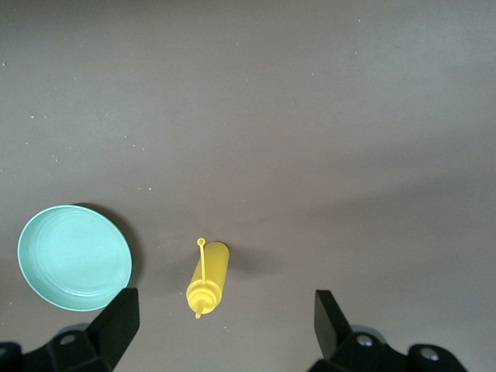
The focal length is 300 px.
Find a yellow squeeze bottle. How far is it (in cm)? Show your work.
Position in the image: (204, 292)
Endpoints: (192, 276), (223, 283)
Apparent span = √((223 − 192)² + (283 − 276)²) = 32 px
Real span ≈ 4.4 cm
Depth = focal length × real span ÷ apparent span = 300 × 4.4 ÷ 32 = 41.2 cm
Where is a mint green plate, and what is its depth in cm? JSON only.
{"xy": [73, 253], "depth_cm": 53.5}
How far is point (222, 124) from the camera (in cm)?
48.8
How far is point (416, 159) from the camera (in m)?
0.491
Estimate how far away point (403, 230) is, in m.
0.517
